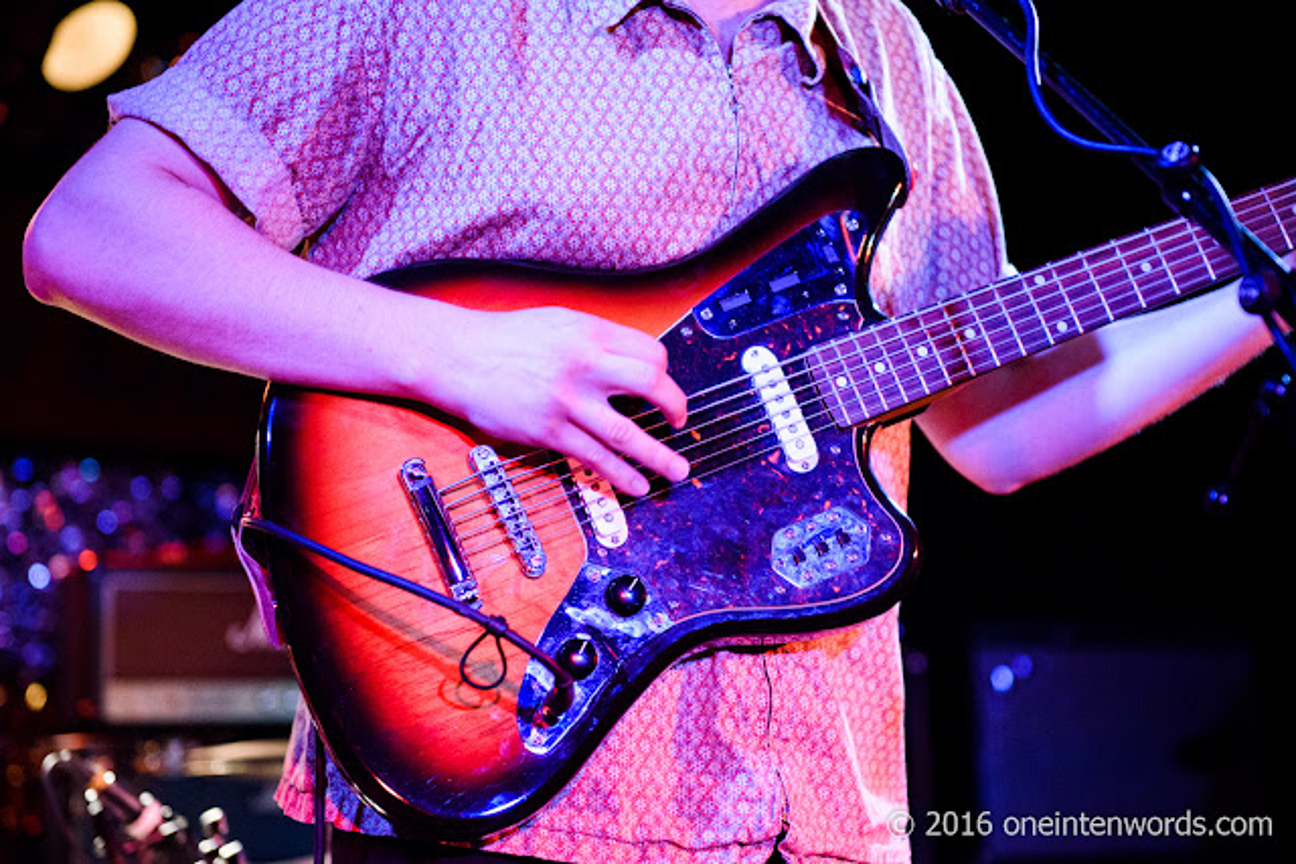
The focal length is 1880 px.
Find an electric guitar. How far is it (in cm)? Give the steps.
Position in the image: (655, 547)
Edges: (298, 676), (1294, 183)
Apparent size = √((1294 - 298)² + (676 - 183)²) = 1111 px
True size ≈ 64.9 cm
Distance = focal length · true size / apparent size = 1880 · 64.9 / 1111 = 109.8 cm
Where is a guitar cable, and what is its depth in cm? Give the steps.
Position in the image: (448, 603)
Edges: (246, 514), (574, 693)
Apparent size = √((574 - 246)² + (693 - 514)²) = 374 px
True size ≈ 20.9 cm
Distance = focal length · true size / apparent size = 1880 · 20.9 / 374 = 105.1 cm
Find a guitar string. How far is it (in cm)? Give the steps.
Position in the image: (999, 296)
Edges: (452, 502), (1272, 205)
Apparent size = √((1272 - 452)² + (502 - 205)²) = 872 px
True size ≈ 55.2 cm
Distance = focal length · true size / apparent size = 1880 · 55.2 / 872 = 119.0 cm
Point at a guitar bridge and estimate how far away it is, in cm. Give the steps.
Position in the image: (438, 533)
Edges: (408, 462), (474, 608)
Apparent size = √((474 - 408)² + (608 - 462)²) = 160 px
True size ≈ 9.1 cm
Distance = focal length · true size / apparent size = 1880 · 9.1 / 160 = 106.9 cm
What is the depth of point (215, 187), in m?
1.112
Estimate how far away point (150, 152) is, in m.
1.100
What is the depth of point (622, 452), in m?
1.089
